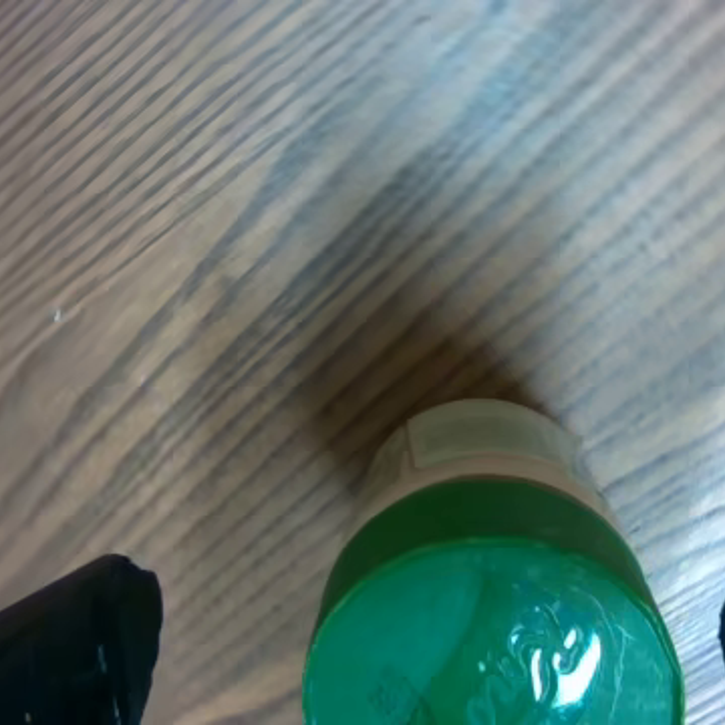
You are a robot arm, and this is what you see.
Required end-effector translation to the round green lid? -> right 0.4 inches, down 0.6 inches, forward 0.3 inches
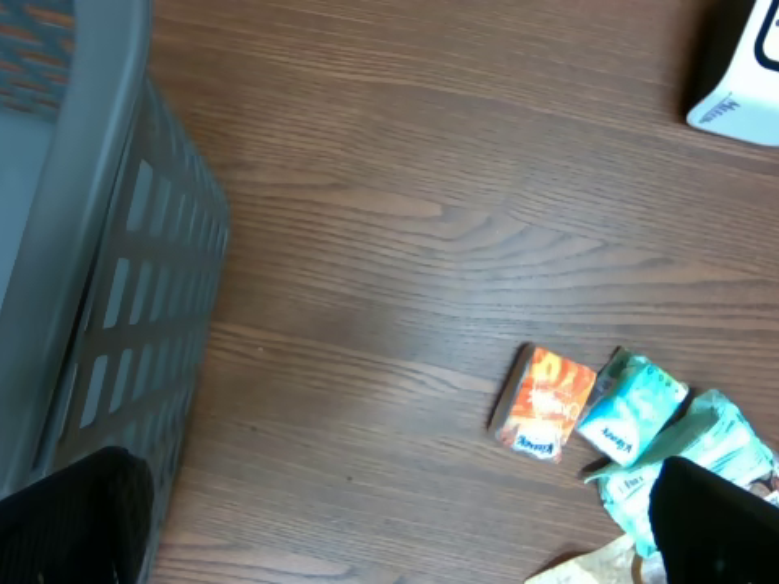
Required end-effector translation to the grey plastic basket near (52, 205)? -> left 2.9 inches, up 1.5 inches, forward 1.6 inches
